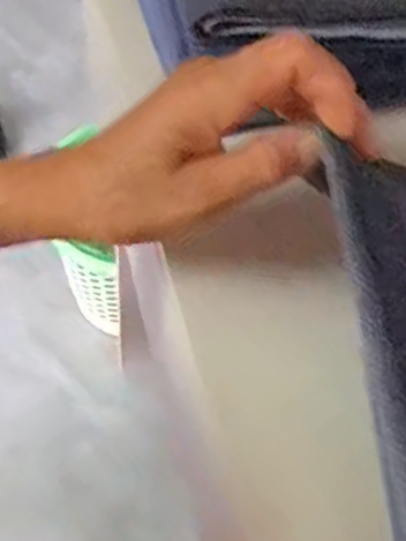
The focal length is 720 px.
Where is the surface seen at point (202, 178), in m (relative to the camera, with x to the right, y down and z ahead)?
(-0.001, -0.035, 0.275)

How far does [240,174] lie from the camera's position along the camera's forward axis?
10.95 inches

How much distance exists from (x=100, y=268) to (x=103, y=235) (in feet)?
2.373

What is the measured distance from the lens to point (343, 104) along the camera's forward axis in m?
0.280

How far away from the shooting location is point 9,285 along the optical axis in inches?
48.86

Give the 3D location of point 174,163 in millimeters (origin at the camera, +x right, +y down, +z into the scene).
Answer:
(-11, -41, 272)

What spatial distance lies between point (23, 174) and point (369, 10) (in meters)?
0.190

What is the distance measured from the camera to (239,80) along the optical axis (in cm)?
26.5

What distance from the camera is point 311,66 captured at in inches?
10.50

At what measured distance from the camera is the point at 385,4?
359 mm

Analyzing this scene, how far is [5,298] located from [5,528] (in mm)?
389

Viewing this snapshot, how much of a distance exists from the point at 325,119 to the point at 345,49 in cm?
10.8

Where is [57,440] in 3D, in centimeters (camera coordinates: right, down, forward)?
(-22.5, 26.0, 111.3)

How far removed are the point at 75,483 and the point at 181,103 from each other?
2.985 feet

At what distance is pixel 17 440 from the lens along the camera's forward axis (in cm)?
112.0

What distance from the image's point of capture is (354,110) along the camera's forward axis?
0.930 ft

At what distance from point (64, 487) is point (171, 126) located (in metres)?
0.912

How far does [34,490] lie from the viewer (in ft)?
3.531
